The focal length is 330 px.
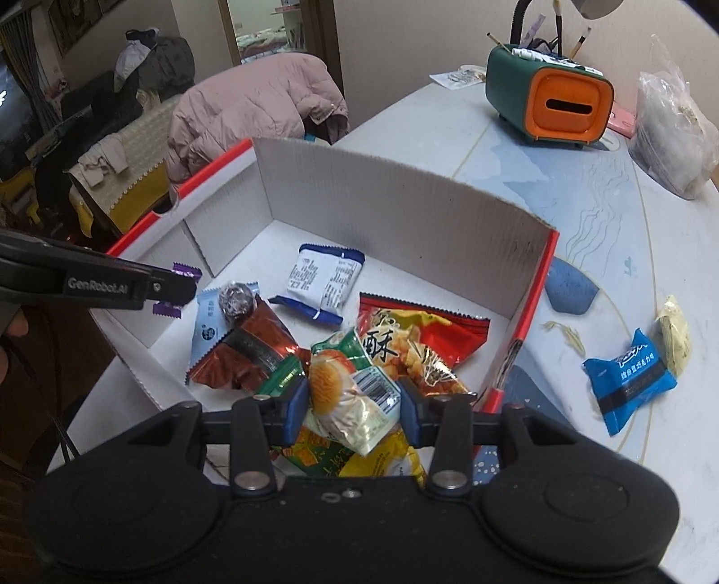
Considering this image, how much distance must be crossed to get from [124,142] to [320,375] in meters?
1.676

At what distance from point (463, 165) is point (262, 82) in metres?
0.720

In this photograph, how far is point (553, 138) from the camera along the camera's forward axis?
16.41 inches

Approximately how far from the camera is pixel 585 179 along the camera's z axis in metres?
0.388

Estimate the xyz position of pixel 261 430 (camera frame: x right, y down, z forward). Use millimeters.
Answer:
(-23, 31, 77)

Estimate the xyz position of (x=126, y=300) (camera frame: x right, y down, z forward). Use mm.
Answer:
(-96, -2, 118)

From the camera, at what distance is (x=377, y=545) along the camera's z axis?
42 mm

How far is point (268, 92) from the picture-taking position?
0.784m

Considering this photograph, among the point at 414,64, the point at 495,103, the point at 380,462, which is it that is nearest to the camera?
the point at 380,462

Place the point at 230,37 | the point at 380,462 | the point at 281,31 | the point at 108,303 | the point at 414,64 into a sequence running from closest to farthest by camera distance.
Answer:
1. the point at 108,303
2. the point at 380,462
3. the point at 414,64
4. the point at 230,37
5. the point at 281,31

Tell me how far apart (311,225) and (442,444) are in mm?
298

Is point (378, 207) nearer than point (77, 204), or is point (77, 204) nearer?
point (378, 207)

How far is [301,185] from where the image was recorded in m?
0.301

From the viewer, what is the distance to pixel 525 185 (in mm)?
379

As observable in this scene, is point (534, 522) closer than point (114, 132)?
Yes

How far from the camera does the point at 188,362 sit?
27.1 centimetres

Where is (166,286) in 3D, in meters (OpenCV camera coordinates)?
(-0.096, -0.010, 0.154)

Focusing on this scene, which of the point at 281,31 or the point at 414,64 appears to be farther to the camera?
the point at 281,31

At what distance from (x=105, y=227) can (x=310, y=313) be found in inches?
65.44

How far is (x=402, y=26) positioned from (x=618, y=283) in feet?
3.246

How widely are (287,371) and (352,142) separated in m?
0.393

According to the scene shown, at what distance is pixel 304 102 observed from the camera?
2.759 ft

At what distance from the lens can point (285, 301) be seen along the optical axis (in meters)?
0.278
